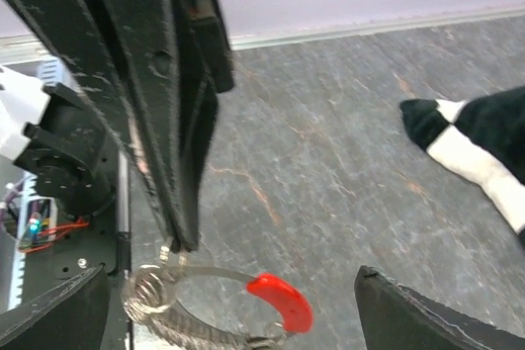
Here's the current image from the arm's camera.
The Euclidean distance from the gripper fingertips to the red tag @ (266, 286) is 0.061 meters.
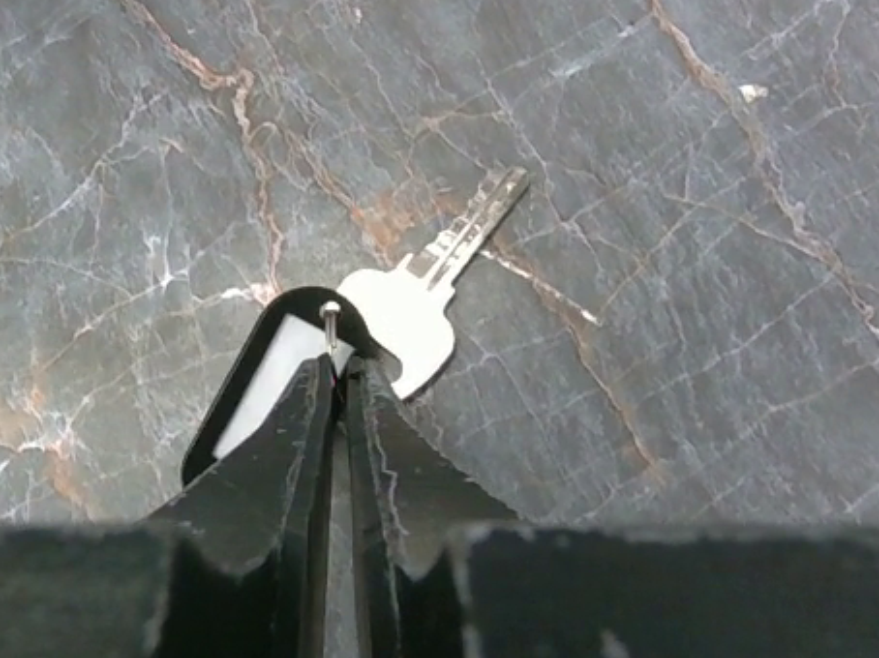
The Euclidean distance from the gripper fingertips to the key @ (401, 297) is 0.023 meters.
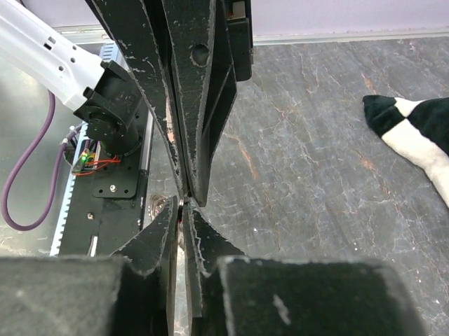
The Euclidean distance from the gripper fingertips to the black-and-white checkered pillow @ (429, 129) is 0.429 meters.
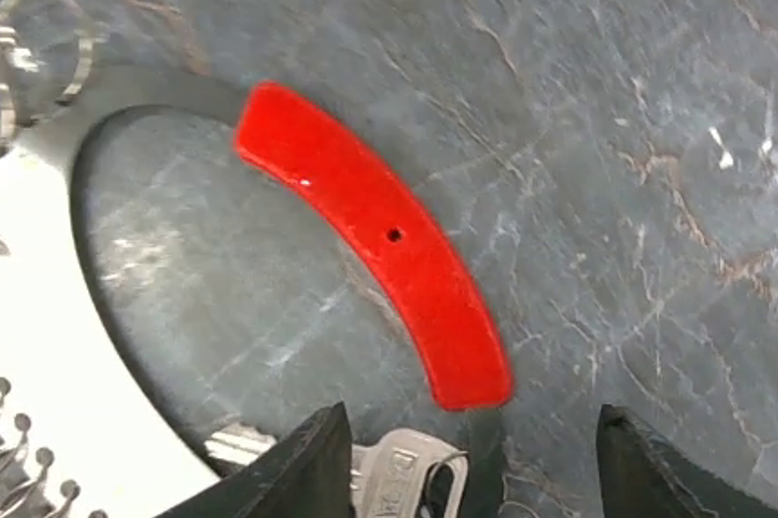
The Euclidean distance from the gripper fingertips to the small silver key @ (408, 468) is 0.024 meters.
